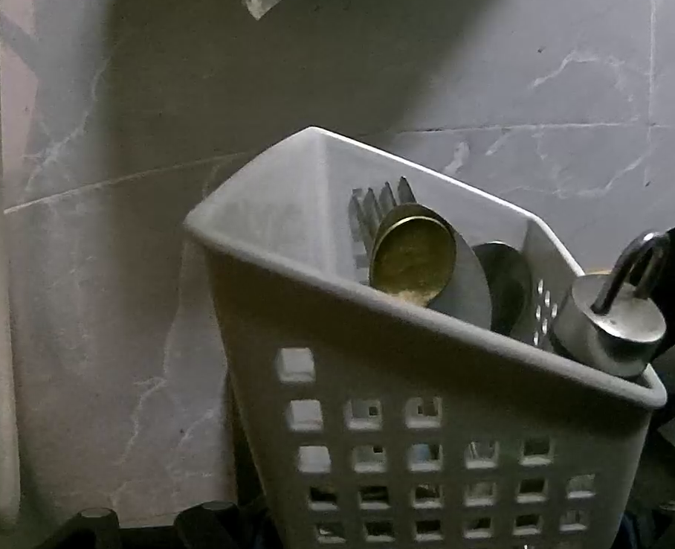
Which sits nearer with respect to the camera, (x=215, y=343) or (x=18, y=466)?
(x=18, y=466)

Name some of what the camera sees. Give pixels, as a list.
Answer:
- basket (440, 467)

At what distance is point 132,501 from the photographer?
1.522ft

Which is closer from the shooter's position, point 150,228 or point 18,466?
point 18,466

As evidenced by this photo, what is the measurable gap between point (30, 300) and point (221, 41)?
23.7cm

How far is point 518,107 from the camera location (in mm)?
402

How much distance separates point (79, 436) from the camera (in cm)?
43.1

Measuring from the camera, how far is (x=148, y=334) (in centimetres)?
41.4

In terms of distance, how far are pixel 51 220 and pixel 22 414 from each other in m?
0.172

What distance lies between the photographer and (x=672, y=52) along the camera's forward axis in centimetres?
40.2

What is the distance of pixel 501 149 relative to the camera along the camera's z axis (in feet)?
1.350

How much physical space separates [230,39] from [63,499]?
41.9 centimetres

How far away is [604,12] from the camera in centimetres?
38.3

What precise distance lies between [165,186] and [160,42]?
10.1 cm

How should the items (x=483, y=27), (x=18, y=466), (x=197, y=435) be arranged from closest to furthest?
(x=18, y=466) → (x=483, y=27) → (x=197, y=435)

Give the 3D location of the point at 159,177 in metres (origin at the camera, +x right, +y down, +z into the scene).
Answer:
(-0.127, -0.069, 0.377)

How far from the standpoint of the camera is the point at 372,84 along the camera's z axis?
0.380 m

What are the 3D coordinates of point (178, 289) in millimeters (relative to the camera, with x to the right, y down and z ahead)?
(-120, 9, 407)
